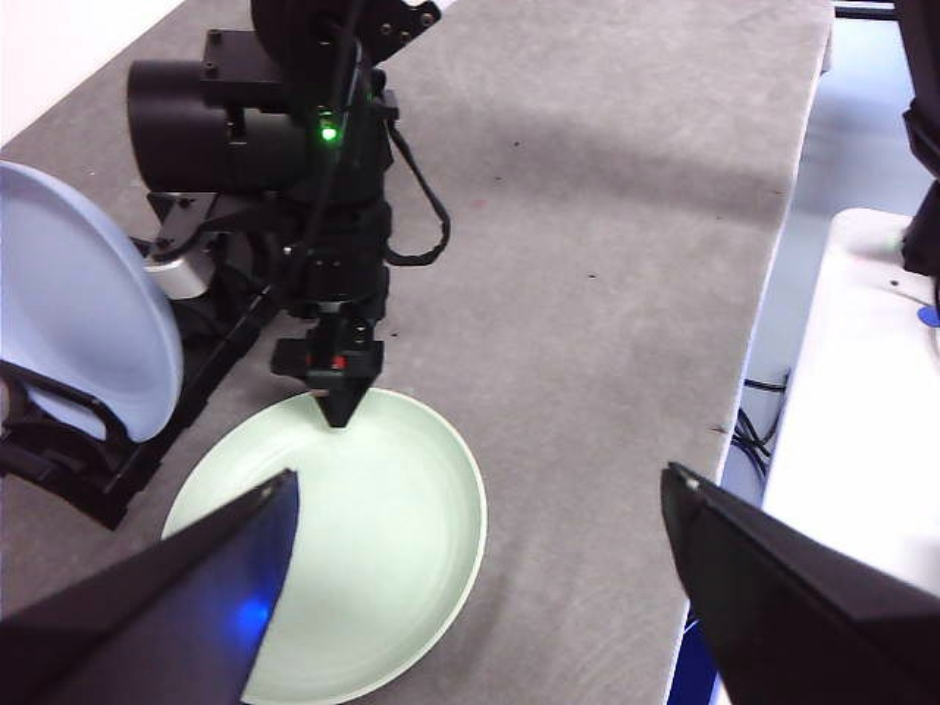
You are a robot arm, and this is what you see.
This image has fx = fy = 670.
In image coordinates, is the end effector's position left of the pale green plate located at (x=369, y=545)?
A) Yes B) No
B
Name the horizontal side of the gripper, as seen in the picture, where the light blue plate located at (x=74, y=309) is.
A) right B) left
B
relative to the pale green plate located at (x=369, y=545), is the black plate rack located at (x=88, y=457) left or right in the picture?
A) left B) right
A
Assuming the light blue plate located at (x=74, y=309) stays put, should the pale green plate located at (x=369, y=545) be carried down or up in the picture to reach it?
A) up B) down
A
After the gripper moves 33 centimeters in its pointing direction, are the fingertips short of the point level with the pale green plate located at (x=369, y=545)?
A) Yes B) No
B
